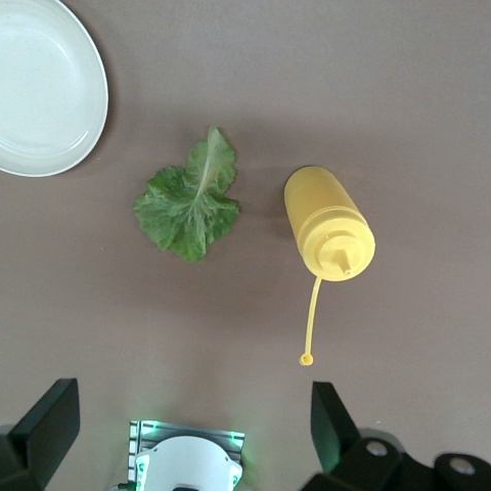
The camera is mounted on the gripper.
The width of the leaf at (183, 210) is 14.1 centimeters.
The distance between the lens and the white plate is 43.0 centimeters.
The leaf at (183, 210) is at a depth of 48.2 centimeters.
